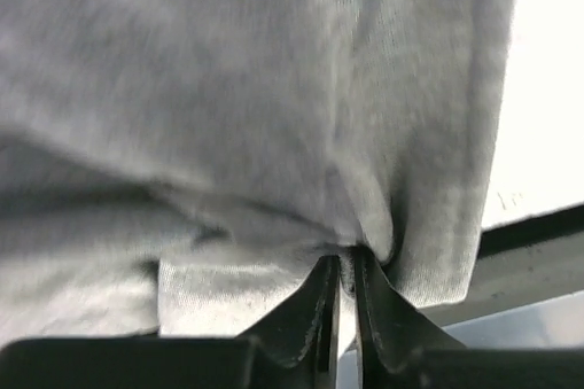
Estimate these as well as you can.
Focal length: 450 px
the grey cloth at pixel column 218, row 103 left/right of gripper = left
